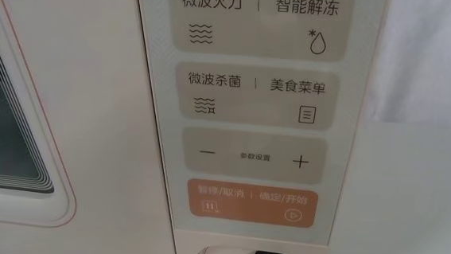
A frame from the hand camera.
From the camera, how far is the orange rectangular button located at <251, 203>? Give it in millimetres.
143 mm.
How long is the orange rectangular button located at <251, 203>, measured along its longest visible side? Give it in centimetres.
5.8 cm.
